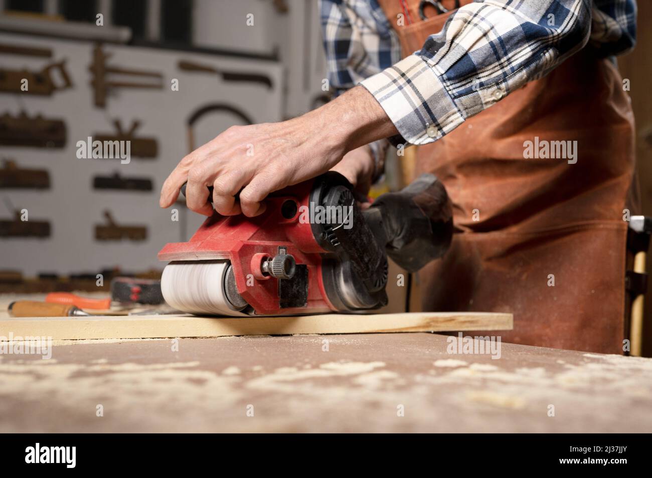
Prompt: So how long's the wall-mounted tool at pixel (225, 73)?
[1] 1.0 ft
[2] 1.6 ft
[3] 0.6 ft
Response: 1

Prompt: Teleop here, how wide is the red belt sander at pixel (307, 249) so I can set the jaws?
[1] 0.3 ft
[2] 0.5 ft
Response: 2

Prompt: How far away does the red belt sander at pixel (307, 249) sit from the point where this was shot?
[1] 1.9 ft
[2] 3.3 ft
Response: 2

Prompt: How far does the wall-mounted tool at pixel (225, 73) sit from the red belt sander at pixel (307, 249)?
[1] 0.9 ft
[2] 3.2 ft
[3] 1.7 ft
[4] 6.2 ft
Response: 4

